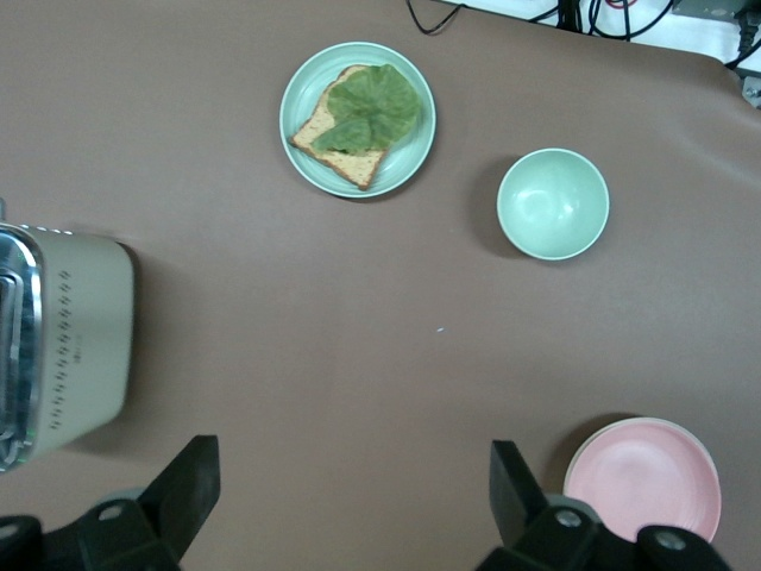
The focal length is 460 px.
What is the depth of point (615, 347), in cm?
60.7
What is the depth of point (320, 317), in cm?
61.5
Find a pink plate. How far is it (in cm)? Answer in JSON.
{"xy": [643, 470], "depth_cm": 59.2}
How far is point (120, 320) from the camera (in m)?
0.578
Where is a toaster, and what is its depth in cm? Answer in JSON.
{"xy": [67, 282], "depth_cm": 47.9}
